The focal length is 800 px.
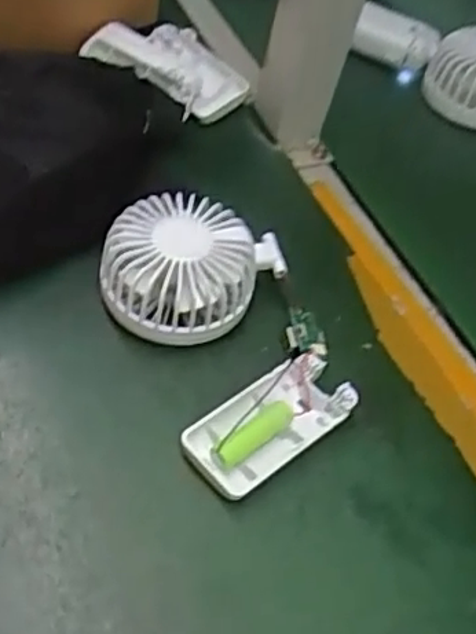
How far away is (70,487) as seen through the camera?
1.270 ft

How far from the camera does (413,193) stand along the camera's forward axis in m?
0.828

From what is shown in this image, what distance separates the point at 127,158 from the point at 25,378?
155 millimetres

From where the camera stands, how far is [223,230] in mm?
450

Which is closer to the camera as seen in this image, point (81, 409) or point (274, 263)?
point (81, 409)

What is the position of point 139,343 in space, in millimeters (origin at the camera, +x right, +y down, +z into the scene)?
(-56, 15, 445)

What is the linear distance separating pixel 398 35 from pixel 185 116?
0.743 ft

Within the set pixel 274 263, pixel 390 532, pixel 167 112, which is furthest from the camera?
pixel 167 112

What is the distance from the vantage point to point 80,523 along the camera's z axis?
1.242 feet

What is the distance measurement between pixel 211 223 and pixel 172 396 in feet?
0.335

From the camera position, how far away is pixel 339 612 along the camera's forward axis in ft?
1.221

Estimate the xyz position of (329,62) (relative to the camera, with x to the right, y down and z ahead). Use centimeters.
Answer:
(5.9, -16.7, 54.2)

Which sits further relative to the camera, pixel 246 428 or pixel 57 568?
pixel 246 428

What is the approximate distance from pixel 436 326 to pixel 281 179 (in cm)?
14.8

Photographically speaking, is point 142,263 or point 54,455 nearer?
point 54,455

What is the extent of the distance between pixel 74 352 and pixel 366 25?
0.402 meters

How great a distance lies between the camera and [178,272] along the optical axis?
1.430 ft

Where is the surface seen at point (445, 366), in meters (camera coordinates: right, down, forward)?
(0.120, 0.030, 0.478)

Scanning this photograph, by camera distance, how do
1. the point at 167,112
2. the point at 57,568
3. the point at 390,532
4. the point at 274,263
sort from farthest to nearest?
the point at 167,112 → the point at 274,263 → the point at 390,532 → the point at 57,568

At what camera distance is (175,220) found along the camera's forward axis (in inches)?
17.68

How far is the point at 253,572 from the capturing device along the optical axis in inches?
14.98

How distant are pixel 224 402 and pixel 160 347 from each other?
0.054 metres

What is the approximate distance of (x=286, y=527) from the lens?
1.300 feet
